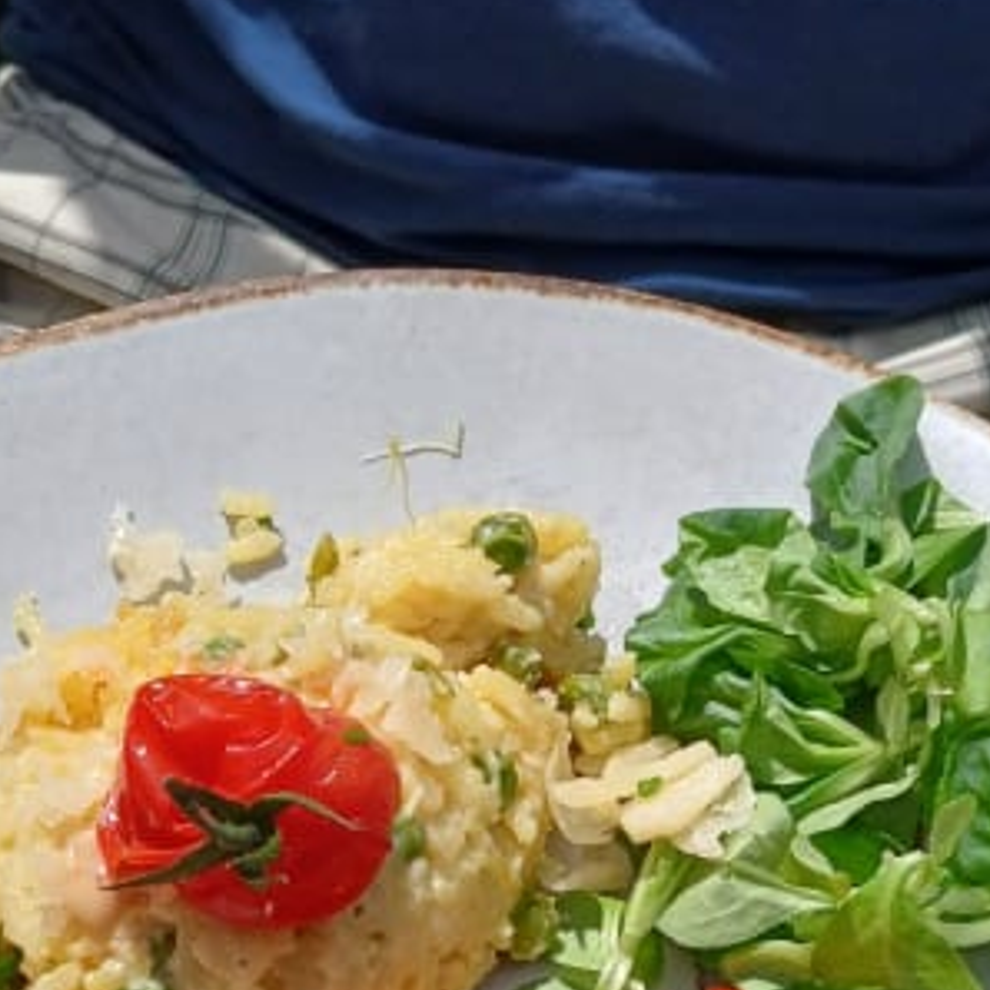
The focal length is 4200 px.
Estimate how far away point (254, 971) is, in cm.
57.4
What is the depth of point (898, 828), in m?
0.594
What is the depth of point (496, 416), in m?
0.640
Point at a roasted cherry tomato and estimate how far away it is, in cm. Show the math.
Pixel: (247, 802)
Edges: (117, 772), (390, 835)
Apparent span = √((390 - 117)² + (835 - 772)²) = 280 px
True span ≈ 3.8 cm
Depth = focal length × true span / apparent span = 4200 × 3.8 / 280 = 57.0 cm
